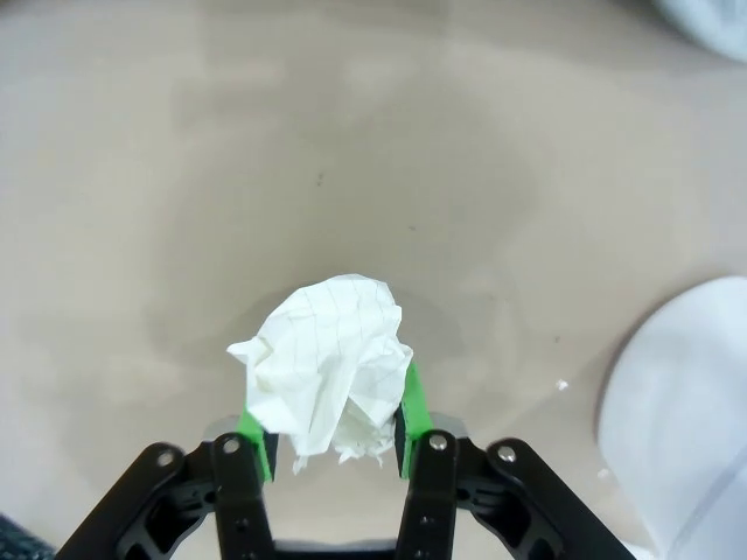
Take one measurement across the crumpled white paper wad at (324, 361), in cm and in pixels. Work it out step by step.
Real size ≈ 5.5 cm
Opposite edges: (302, 289), (353, 457)
Size in pixels = √((353 − 302)² + (457 − 289)²) = 176 px
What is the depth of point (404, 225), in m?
0.15
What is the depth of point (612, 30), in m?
0.12
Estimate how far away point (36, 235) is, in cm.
13.0
